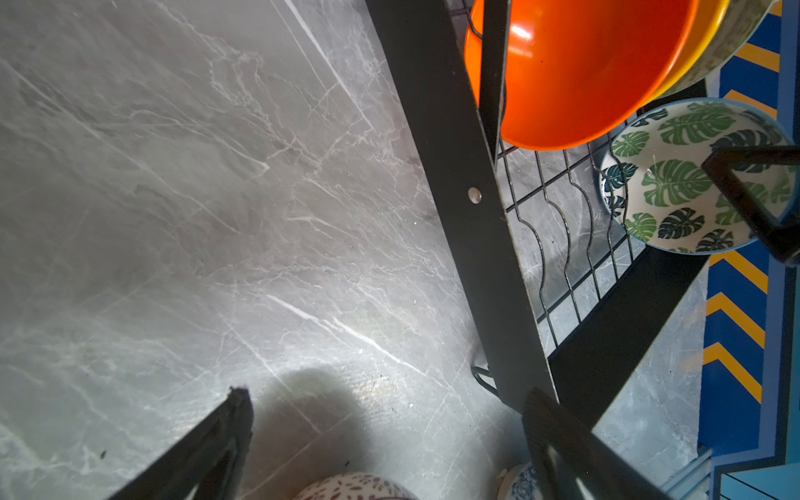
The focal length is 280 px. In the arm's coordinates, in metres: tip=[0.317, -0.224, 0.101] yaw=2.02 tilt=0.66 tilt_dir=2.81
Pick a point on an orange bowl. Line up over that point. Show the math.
Orange bowl: at (593, 53)
Spot straight below the gripper: (324, 332)
Gap right in the picture ≈ 0.143 m
Gap up in the picture ≈ 0.158 m
Picture right, in the arm's axes = (cos(yaw), sin(yaw)) = (cos(2.02), sin(2.02)) = (-0.434, 0.901)
Picture up, in the arm's axes = (-sin(yaw), cos(yaw)) = (-0.901, -0.434)
Move = gap right × picture right + gap up × picture up = 0.143 × (-0.434, 0.901) + 0.158 × (-0.901, -0.434) = (-0.204, 0.060) m
Goal = tip + move = (0.317, -0.224) + (-0.204, 0.060) = (0.113, -0.164) m
Length of the move = √((-0.204)² + 0.060²) = 0.213 m
Lined up before the move (within 0.02 m)? 0.213 ≥ 0.02, so no
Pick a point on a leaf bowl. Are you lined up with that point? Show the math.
Leaf bowl: at (676, 212)
Spot straight below the gripper: (324, 332)
Gap right in the picture ≈ 0.328 m
Gap up in the picture ≈ 0.077 m
Picture right, in the arm's axes = (cos(yaw), sin(yaw)) = (cos(2.02), sin(2.02)) = (-0.434, 0.901)
Picture up, in the arm's axes = (-sin(yaw), cos(yaw)) = (-0.901, -0.434)
Move = gap right × picture right + gap up × picture up = 0.328 × (-0.434, 0.901) + 0.077 × (-0.901, -0.434) = (-0.212, 0.262) m
Goal = tip + move = (0.317, -0.224) + (-0.212, 0.262) = (0.105, 0.038) m
Length of the move = √((-0.212)² + 0.262²) = 0.337 m
Lined up (within 0.02 m)? 0.337 ≥ 0.02, so no
